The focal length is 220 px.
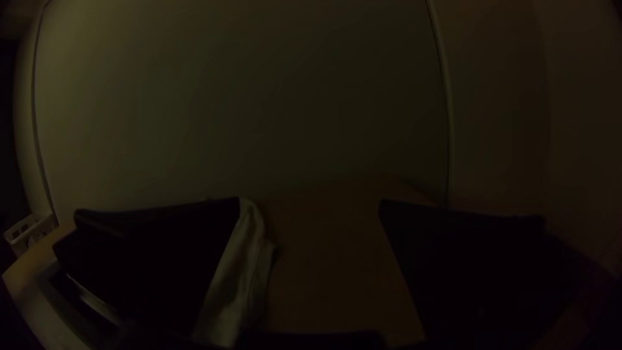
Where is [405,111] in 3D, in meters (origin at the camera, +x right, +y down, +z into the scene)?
(0.281, -0.108, 0.604)

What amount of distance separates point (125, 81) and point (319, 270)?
0.73 meters

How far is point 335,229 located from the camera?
352mm

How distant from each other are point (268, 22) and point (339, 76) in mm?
244

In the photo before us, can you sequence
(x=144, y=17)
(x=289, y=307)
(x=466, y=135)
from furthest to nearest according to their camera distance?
(x=466, y=135) → (x=144, y=17) → (x=289, y=307)

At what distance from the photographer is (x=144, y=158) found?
21.14 inches

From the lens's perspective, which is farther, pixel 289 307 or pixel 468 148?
pixel 468 148

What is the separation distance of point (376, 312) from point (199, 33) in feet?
2.27

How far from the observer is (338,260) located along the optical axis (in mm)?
274

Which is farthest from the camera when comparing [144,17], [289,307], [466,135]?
[466,135]

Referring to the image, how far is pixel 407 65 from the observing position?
0.58 metres

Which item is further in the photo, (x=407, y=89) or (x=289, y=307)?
(x=407, y=89)

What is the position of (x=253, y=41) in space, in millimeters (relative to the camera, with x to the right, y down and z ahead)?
(-148, -281, 525)

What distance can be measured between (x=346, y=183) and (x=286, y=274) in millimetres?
324

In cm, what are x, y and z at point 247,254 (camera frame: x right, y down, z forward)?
(-9.7, 16.4, 30.7)

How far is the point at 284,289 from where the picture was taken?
23.1 cm

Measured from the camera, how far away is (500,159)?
0.65 meters

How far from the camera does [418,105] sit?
1.989ft

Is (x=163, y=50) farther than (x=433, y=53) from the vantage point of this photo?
No

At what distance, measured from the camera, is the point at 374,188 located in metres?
0.48

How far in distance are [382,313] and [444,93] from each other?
0.67 metres

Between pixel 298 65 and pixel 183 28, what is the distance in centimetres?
35.6

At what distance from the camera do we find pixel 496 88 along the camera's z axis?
1.957 ft
